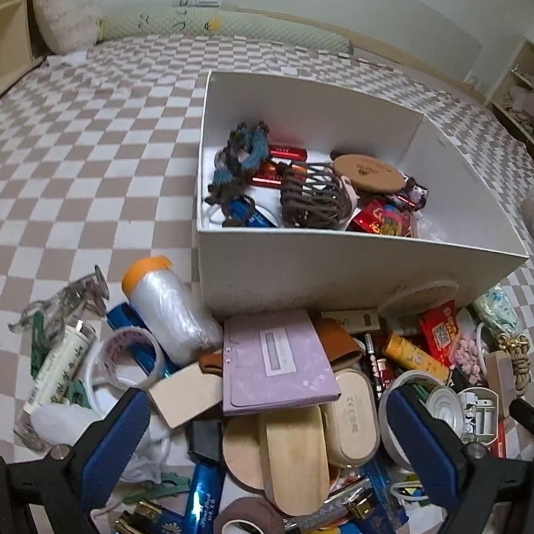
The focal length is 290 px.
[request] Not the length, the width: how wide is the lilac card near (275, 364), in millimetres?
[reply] 65 mm
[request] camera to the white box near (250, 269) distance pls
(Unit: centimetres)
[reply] 16.8 cm
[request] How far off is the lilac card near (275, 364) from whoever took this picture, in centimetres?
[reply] 17.7 cm
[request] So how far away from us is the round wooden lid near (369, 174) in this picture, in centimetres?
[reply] 32.3 cm
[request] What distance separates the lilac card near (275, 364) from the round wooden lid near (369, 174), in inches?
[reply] 11.1 in
